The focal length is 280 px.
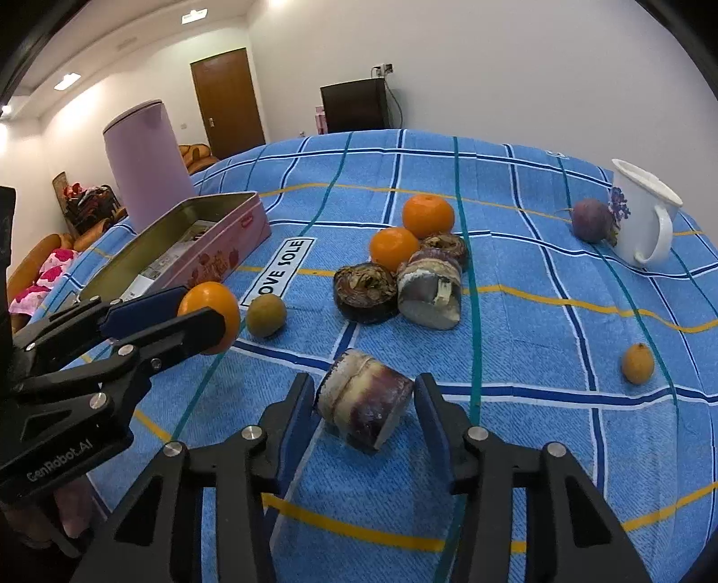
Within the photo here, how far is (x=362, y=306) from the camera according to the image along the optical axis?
16.0 centimetres

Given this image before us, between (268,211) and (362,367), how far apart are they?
274 mm

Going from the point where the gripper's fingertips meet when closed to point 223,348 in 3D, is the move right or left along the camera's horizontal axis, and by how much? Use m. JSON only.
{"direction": "left", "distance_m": 0.069}

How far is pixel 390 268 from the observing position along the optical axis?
0.188 meters

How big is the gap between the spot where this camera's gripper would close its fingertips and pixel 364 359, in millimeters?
19

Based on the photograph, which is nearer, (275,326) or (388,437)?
(388,437)

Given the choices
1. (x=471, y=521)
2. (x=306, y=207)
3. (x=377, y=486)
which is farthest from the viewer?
(x=306, y=207)

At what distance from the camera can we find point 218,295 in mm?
122

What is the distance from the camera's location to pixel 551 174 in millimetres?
261

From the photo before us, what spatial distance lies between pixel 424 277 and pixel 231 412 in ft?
0.427

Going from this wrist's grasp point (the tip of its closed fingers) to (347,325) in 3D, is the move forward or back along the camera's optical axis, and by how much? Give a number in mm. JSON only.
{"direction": "forward", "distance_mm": 43}

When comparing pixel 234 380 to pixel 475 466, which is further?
pixel 234 380

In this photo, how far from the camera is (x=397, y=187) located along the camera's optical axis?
30.4cm

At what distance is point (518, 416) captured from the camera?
0.113 meters

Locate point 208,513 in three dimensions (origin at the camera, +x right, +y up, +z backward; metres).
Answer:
(-0.074, -0.099, -0.090)

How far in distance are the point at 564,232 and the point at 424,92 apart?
151.8cm

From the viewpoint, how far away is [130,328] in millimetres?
107

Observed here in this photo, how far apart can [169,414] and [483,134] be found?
153.2 cm

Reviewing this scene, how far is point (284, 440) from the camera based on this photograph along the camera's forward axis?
0.248 ft

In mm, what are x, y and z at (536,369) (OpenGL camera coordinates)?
(97, -34, -129)

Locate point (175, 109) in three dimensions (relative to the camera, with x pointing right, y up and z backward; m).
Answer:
(-2.645, 2.837, -2.437)

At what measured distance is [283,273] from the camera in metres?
0.218

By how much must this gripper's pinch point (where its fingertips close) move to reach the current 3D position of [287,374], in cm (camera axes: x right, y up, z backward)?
(-4.3, -0.1, -2.0)

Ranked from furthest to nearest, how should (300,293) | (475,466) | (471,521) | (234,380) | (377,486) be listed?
1. (300,293)
2. (234,380)
3. (377,486)
4. (475,466)
5. (471,521)

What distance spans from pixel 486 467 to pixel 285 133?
385.2cm

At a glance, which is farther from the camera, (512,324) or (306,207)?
(306,207)

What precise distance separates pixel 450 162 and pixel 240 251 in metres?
0.270
